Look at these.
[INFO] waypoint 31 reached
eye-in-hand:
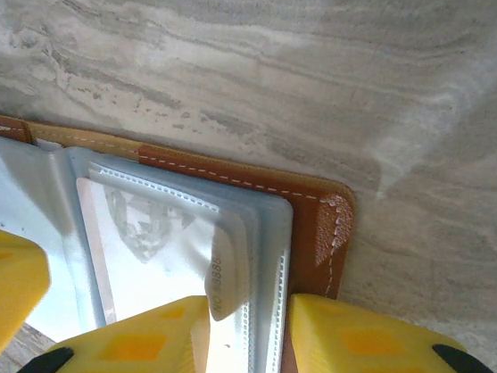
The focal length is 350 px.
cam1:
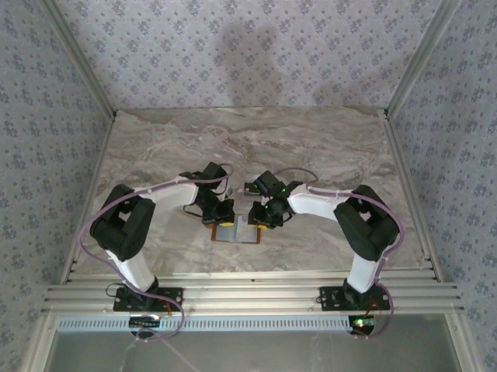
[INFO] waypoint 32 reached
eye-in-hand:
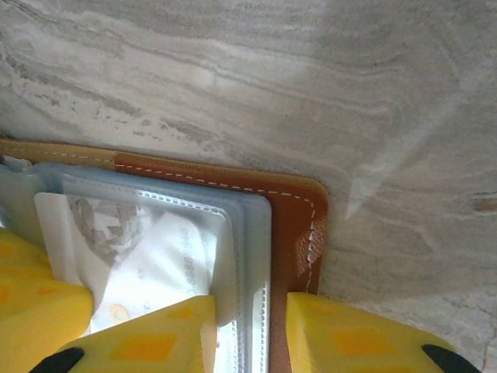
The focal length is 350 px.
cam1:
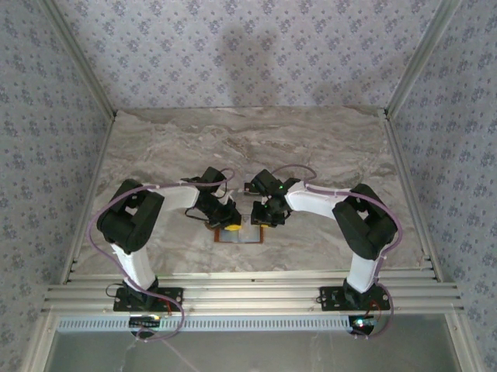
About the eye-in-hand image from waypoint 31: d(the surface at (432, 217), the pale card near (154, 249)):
71 mm
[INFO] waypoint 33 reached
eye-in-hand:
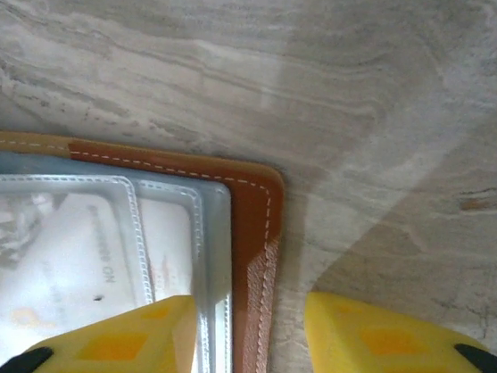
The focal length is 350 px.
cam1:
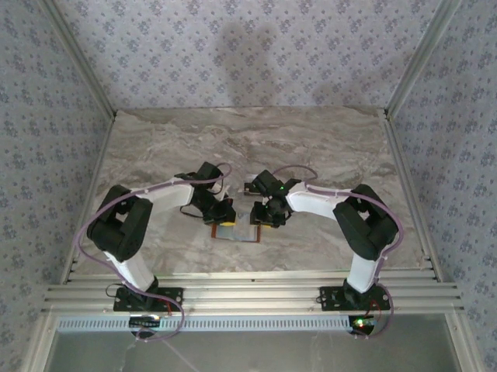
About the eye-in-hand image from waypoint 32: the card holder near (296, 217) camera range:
81 mm
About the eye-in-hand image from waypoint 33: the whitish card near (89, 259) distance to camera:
95 mm
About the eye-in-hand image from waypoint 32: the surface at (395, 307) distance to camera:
86 mm
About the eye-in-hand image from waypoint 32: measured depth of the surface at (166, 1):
74 mm
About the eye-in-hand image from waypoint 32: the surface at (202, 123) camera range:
83 mm
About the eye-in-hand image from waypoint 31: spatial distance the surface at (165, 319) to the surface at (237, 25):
65 mm
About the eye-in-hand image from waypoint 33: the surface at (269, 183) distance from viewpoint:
80 mm
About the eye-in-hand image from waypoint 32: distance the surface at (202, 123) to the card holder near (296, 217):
31 mm
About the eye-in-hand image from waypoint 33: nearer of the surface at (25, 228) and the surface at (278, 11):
The surface at (278, 11)
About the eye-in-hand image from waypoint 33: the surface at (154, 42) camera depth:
78 mm
